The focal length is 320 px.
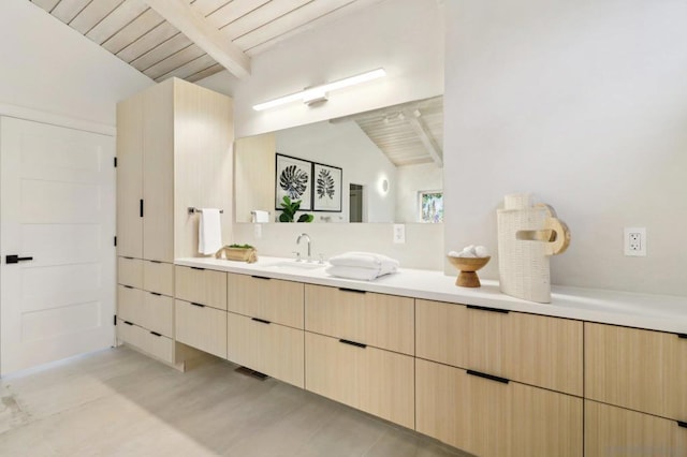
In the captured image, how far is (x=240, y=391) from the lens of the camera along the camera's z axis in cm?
235

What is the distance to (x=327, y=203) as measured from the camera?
251 cm

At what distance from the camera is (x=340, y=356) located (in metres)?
1.67

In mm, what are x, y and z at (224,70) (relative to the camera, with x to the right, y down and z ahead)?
(-1185, -1581, 3150)

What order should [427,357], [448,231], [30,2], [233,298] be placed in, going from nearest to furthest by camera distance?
[427,357], [448,231], [233,298], [30,2]

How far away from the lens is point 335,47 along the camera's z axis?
2.40 metres

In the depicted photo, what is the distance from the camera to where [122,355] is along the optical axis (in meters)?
2.96

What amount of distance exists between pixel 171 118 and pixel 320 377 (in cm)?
234

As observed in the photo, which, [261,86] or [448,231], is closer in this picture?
[448,231]

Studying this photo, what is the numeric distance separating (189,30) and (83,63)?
1.29 metres

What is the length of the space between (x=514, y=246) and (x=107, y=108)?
12.2 ft

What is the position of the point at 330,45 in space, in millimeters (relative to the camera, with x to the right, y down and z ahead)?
(-103, -1409, 2428)

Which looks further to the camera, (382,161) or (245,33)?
(245,33)

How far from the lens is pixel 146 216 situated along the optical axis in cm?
284

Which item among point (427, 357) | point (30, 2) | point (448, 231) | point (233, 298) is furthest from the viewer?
point (30, 2)

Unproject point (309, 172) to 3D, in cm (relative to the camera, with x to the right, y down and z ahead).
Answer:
(-28, -47, 261)

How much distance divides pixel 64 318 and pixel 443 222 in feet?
11.0

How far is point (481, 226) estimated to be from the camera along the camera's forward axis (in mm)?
1725

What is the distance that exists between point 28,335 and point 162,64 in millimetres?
2705

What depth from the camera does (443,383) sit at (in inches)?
53.6

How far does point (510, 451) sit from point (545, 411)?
224 mm

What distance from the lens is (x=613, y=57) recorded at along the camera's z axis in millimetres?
1407
